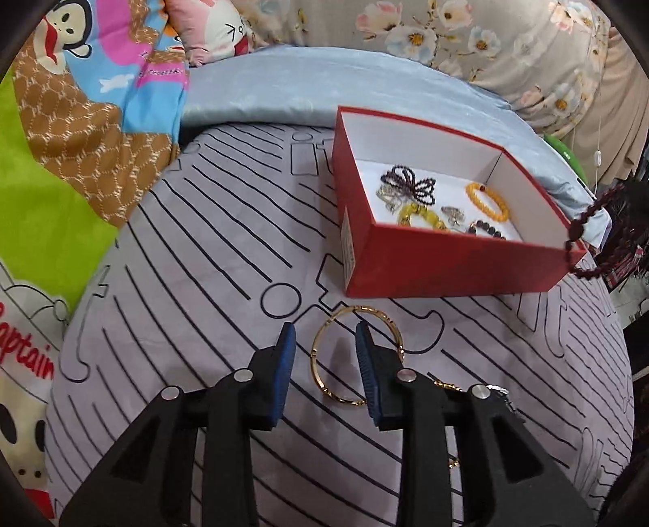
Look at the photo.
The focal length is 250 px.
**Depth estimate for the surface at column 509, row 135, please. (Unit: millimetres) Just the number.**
449

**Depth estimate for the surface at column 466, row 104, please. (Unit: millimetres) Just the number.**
534

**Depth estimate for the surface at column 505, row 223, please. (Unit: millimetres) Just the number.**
241

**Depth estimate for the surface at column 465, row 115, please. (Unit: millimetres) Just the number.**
422

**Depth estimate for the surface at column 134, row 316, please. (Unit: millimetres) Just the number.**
125

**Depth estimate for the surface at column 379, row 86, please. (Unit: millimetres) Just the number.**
427

